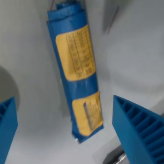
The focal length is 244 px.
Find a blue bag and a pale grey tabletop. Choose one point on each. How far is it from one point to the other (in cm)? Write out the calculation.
Blue bag: pixel (77, 73), depth ≈ 24.9 cm
Pale grey tabletop: pixel (8, 32), depth ≈ 26.0 cm
Offset in the image plane ≈ 8.4 cm
Depth offset = 26.0 - 24.9 = 1.1 cm
Straight-line distance = sqrt(offset in the image plane^2 + depth offset^2) = sqrt(8.4^2 + 1.1^2) = 8.5 cm
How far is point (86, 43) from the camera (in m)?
0.238
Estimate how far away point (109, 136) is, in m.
0.316
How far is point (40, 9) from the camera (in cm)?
25.1
